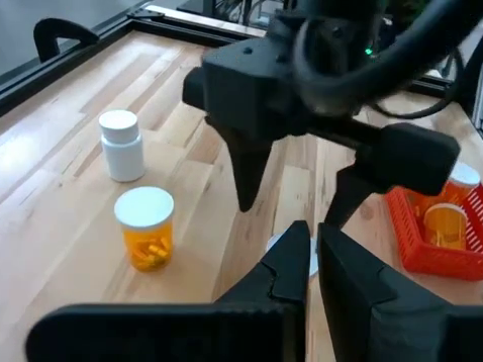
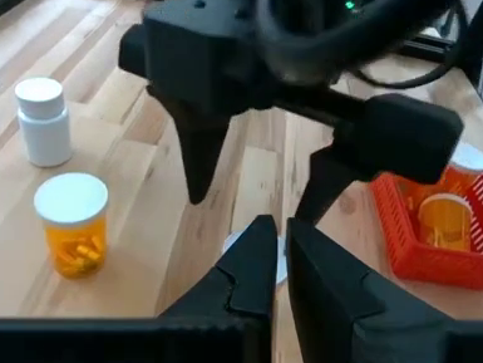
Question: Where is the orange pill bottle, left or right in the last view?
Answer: Left

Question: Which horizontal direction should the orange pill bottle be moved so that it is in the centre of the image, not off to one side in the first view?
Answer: Right

